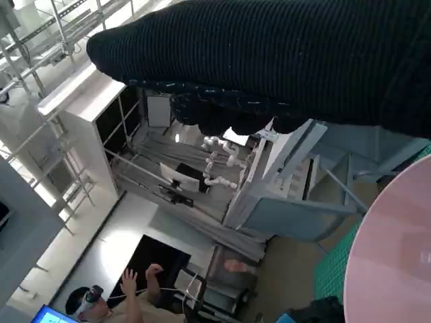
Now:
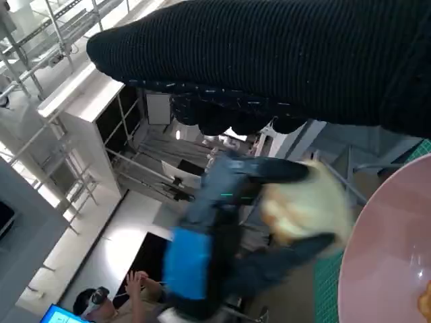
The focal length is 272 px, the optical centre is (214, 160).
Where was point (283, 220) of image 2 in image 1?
moved
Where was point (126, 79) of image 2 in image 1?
on the gripper
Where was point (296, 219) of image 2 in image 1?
moved
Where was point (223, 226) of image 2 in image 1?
moved
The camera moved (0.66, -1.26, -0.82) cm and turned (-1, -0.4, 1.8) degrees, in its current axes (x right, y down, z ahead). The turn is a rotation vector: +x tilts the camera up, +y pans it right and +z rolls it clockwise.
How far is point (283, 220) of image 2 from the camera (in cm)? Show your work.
Match in image 1: it moved, so can't triangulate
Depth: about 18.4 cm
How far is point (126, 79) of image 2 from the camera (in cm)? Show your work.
Match in image 1: it moves with the camera, so can't triangulate
Depth: about 11.6 cm
